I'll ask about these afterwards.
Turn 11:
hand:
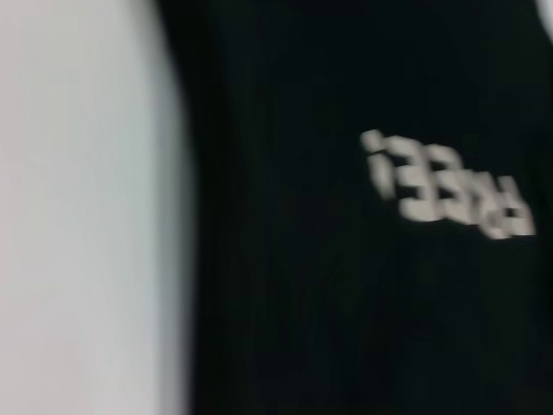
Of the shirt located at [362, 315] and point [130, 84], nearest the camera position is point [130, 84].
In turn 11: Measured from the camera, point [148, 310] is 238 mm away.
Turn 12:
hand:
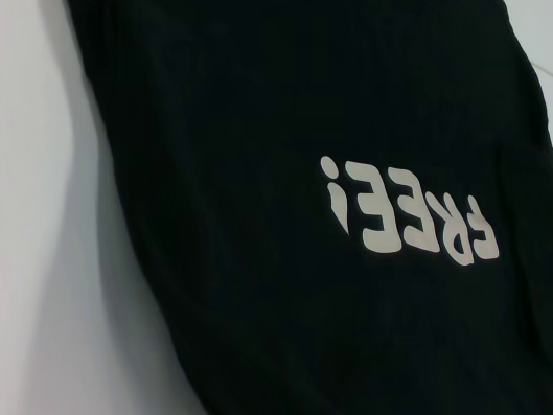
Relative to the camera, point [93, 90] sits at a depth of 252 mm.
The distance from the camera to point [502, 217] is 466 mm.
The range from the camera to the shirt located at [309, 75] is 359 mm.
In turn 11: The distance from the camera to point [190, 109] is 286 mm.
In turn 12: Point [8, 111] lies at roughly 223 mm from the camera.
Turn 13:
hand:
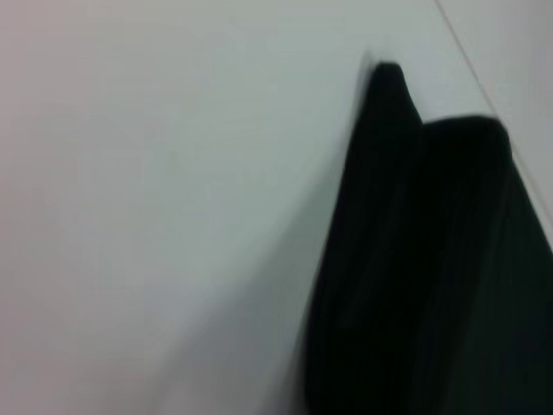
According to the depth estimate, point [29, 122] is 161 mm from the camera.
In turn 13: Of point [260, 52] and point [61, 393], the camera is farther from point [260, 52].
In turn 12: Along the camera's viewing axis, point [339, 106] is 370 mm out.
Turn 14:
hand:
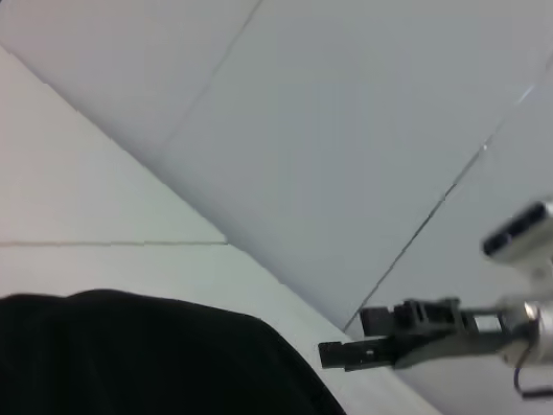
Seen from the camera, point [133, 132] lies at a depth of 964 mm.
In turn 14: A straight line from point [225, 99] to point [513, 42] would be 392 mm long.
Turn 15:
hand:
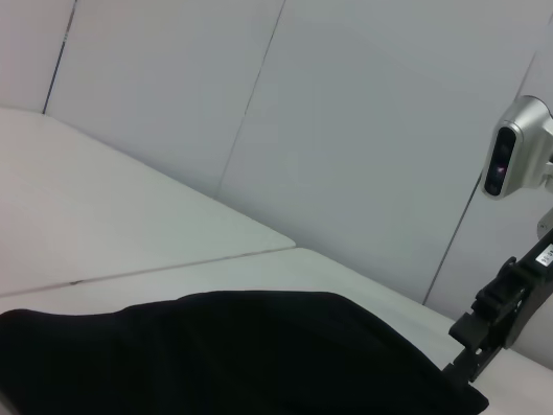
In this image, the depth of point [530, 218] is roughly 849 mm.
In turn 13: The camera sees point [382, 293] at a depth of 265 mm.
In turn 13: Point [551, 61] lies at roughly 581 mm from the camera.
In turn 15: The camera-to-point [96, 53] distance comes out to 1121 mm.
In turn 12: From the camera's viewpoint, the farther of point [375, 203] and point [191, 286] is point [375, 203].
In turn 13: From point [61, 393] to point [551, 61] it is 550 mm.
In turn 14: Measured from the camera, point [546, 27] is 799 mm away.
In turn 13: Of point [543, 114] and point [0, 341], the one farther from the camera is point [543, 114].
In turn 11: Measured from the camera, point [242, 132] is 294 mm away.
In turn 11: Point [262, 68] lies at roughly 321 mm from the camera.
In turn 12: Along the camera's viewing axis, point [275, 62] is 340 mm out.
